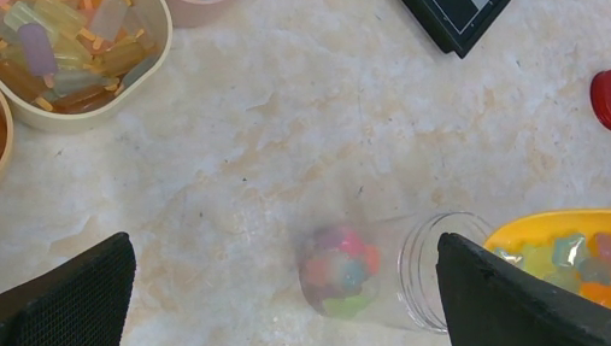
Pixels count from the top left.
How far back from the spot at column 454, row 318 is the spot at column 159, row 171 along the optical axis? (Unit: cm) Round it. By about 19 centimeters.
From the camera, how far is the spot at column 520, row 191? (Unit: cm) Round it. 46 centimeters.
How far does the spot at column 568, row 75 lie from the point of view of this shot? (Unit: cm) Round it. About 52 centimeters from the camera.
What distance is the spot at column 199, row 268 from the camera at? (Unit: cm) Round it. It's about 32 centimeters away.
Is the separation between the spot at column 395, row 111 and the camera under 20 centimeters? Nope
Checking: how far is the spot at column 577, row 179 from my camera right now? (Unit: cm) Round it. Roughly 50 centimeters.
